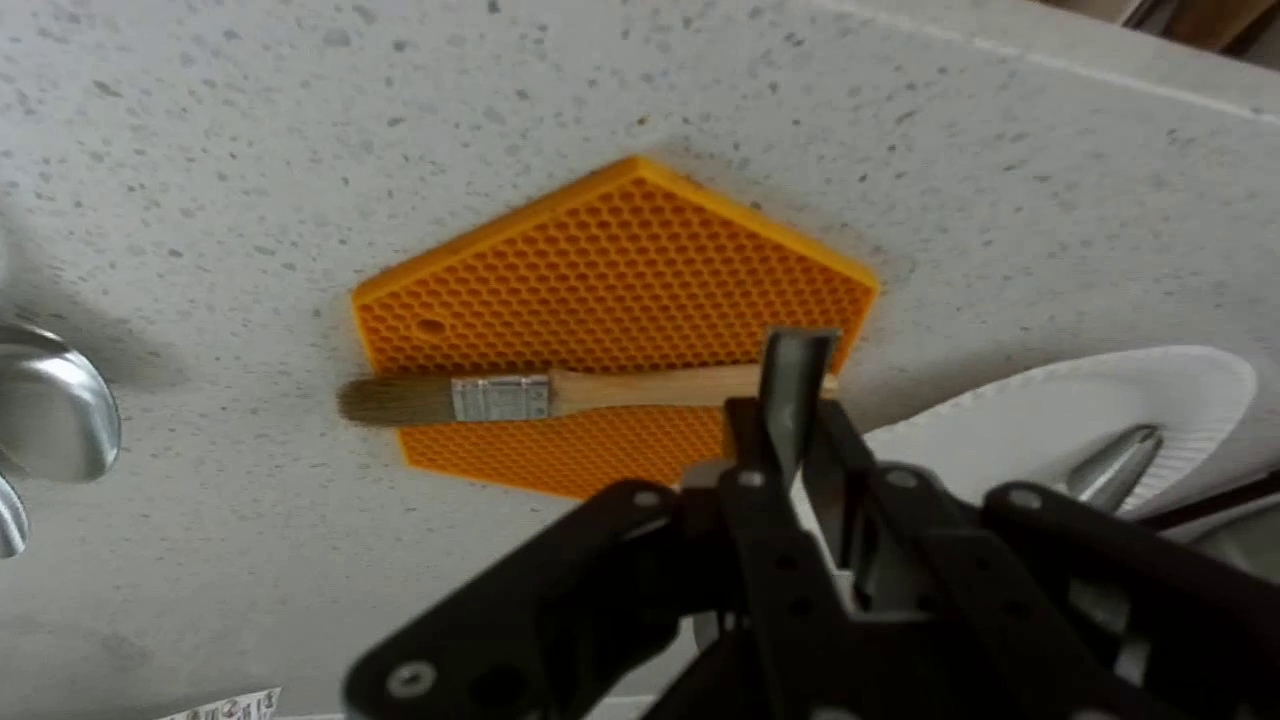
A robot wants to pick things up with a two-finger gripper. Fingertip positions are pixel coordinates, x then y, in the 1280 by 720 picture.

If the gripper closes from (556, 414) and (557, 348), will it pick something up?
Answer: Yes

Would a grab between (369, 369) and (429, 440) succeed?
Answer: No

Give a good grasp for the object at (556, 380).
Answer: [[519, 428], [556, 336]]

